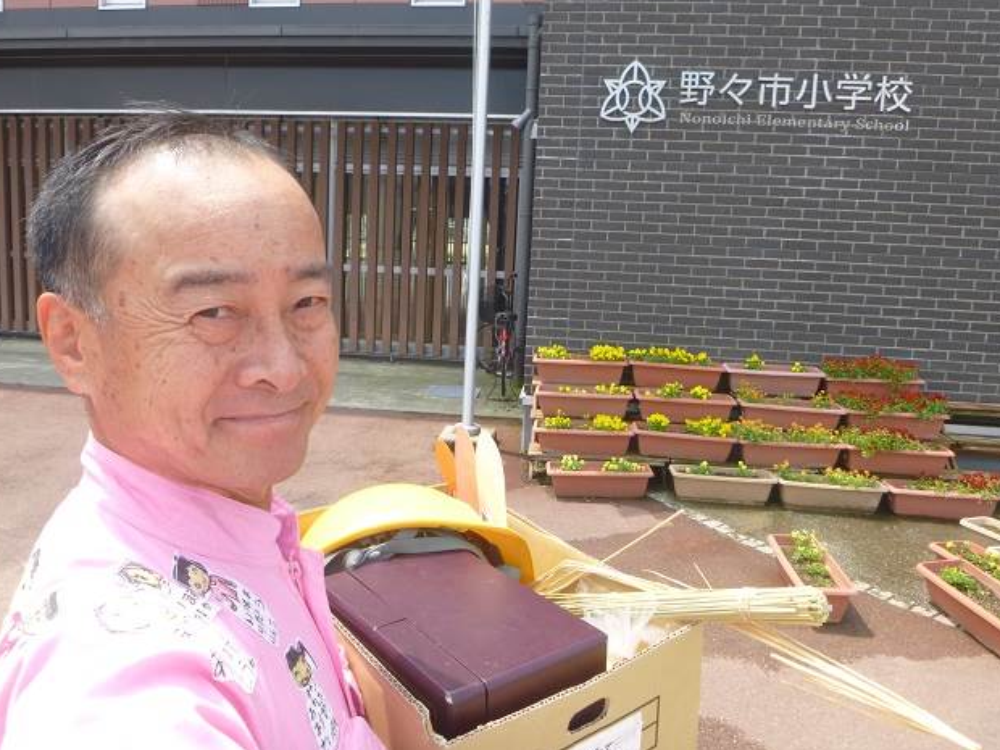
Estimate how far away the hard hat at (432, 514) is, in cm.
97.0
